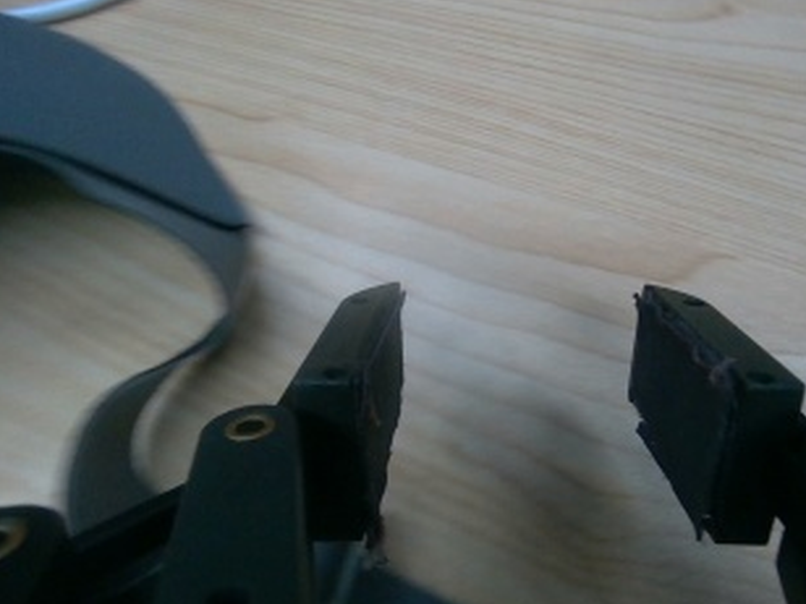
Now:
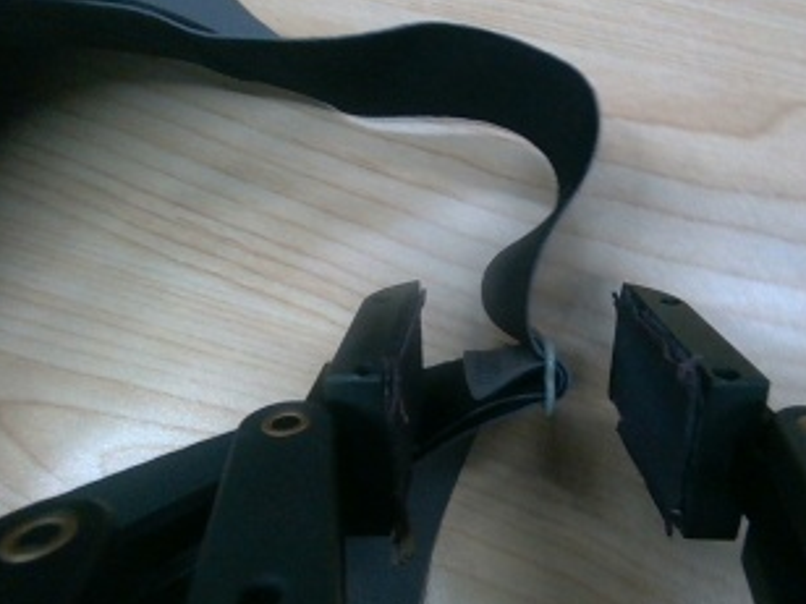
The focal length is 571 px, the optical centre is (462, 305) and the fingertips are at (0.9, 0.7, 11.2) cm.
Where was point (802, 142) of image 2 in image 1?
[718, 291]
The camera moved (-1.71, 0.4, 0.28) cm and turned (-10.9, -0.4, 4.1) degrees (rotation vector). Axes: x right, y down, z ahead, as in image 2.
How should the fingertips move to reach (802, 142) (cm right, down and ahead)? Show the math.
Match in image 1: (718, 291)
Lens distortion: small
Without the rotation = (718, 291) rotated by (10.9, 0.4, -4.1) degrees = (724, 161)
Parallax in x = 724 - 802 = -78 px
Pixels from centre = 724 - 462 = 262 px
Depth = (focal length * move right - pixels from centre * move ahead) / parallax = (571 * (-1.71) - 262 * 0.28) / (-78) = (-976.41 - 73.36) / (-78) = -1049.77 / (-78) = 13.5 cm
Right of the camera = (x - centre x) * depth / focal length = (802 - 462) * 13.5 / 571 = 8.0 cm
Down from the camera = (y - centre y) * depth / focal length = (142 - 305) * 13.5 / 571 = -3.9 cm
From the fingertips = (right, down, depth) - fingertips = (8.0, -3.9, 13.5) - (0.9, 0.7, 11.2) = (7.1, -4.6, 2.3) cm
Between the fingers? no
